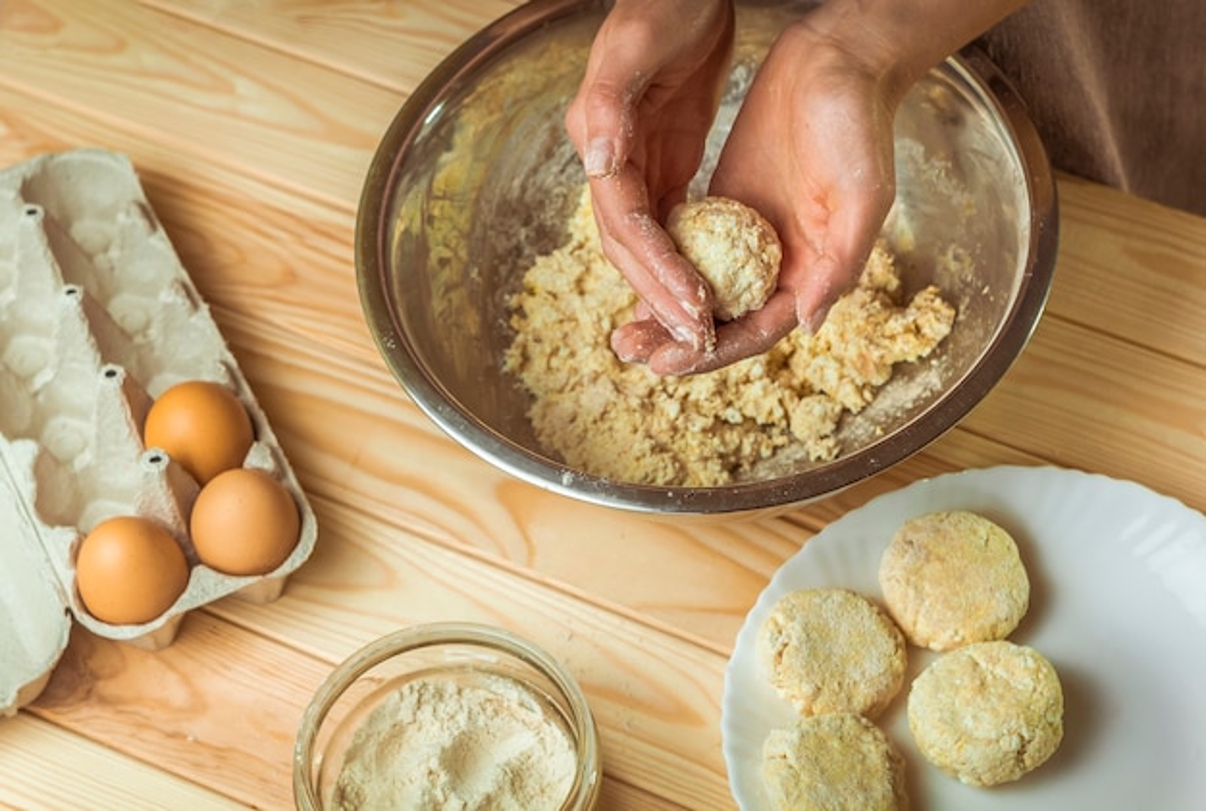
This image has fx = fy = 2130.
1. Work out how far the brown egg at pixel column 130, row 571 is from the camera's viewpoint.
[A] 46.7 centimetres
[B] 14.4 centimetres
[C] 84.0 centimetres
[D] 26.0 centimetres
C
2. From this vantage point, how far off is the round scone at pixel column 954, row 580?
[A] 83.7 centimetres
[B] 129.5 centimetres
A
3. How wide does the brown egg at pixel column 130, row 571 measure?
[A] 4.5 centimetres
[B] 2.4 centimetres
A
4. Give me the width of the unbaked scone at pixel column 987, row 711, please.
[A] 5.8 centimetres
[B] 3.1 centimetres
A
